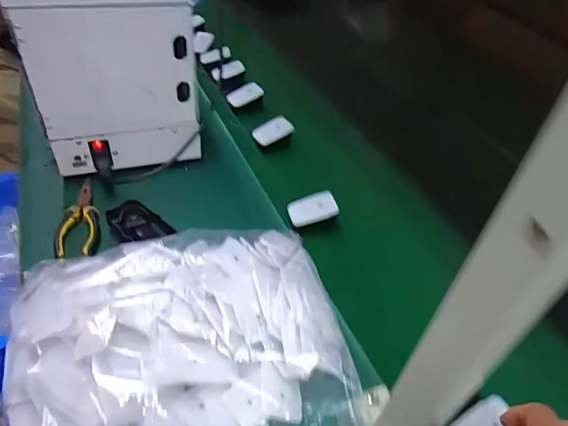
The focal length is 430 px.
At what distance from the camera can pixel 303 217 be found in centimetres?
62.2

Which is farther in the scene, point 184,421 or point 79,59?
point 79,59

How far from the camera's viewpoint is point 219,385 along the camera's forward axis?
0.412 metres

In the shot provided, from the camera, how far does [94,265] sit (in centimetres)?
45.7

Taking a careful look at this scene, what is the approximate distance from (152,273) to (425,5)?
4.298 feet

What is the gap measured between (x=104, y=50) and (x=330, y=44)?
3.651 feet

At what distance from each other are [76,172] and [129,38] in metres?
0.228

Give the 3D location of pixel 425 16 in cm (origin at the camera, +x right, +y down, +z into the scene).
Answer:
(45.5, -63.2, 137.4)

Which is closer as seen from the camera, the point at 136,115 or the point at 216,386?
the point at 216,386

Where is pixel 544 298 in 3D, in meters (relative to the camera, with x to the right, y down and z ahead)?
(0.148, 0.049, 0.242)

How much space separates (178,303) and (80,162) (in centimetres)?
34.6

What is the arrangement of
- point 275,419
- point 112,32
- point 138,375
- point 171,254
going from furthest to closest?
point 112,32 → point 171,254 → point 275,419 → point 138,375

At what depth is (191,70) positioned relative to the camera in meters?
0.611

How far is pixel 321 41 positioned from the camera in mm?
1539

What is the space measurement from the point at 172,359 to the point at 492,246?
0.303 meters

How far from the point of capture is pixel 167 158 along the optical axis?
686mm

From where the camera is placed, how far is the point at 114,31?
537 millimetres

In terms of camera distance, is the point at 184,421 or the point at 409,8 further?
the point at 409,8

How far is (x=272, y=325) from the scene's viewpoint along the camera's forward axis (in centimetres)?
44.1

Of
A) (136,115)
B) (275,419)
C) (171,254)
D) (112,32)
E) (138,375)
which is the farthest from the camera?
(136,115)

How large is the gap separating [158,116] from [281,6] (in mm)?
1099

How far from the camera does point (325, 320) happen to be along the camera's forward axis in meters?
0.465

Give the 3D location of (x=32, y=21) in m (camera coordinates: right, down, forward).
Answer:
(-0.295, -0.224, 0.501)
